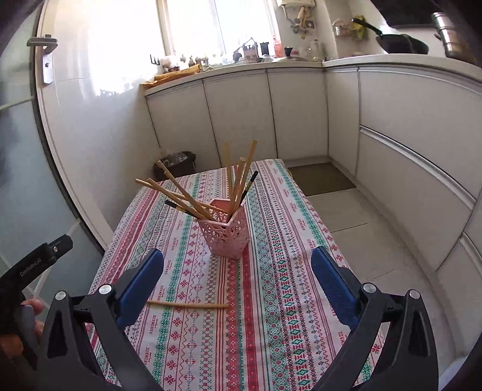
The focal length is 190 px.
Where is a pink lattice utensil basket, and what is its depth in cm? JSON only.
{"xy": [226, 238], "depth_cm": 33.9}
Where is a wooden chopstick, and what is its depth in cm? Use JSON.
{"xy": [206, 306], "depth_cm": 28.0}
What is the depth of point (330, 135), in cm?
115.0
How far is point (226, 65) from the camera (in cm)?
133.7
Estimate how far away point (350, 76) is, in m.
0.684
